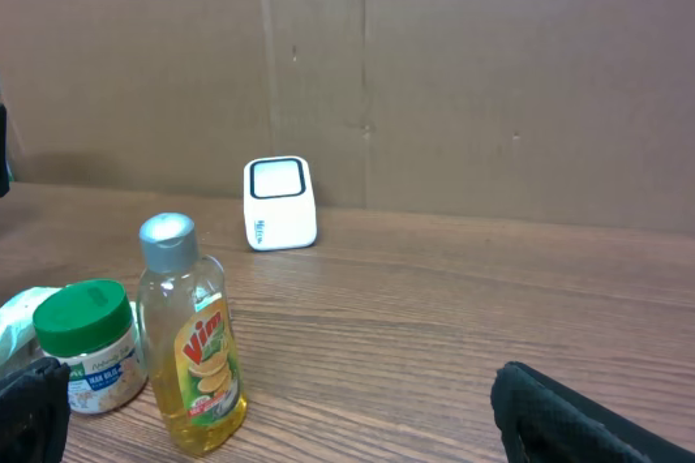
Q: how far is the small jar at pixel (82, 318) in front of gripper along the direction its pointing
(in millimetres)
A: 172
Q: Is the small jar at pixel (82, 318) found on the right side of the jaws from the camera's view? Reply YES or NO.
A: NO.
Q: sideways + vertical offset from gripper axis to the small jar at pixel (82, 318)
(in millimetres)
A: left by 150; down by 113
